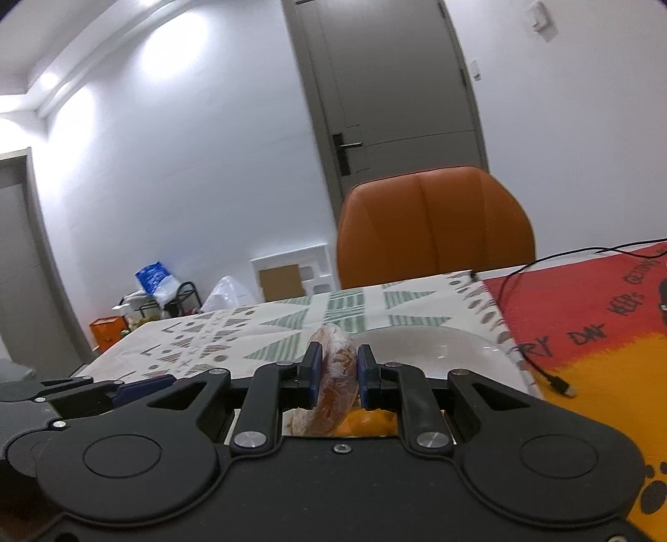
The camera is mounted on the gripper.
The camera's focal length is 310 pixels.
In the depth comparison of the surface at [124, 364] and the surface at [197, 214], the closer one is the surface at [124, 364].
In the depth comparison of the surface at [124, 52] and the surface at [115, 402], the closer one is the surface at [115, 402].
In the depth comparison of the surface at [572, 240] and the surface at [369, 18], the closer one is the surface at [572, 240].
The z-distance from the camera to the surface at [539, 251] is 1114 mm.
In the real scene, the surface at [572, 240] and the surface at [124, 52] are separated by 2826 mm, point to point.
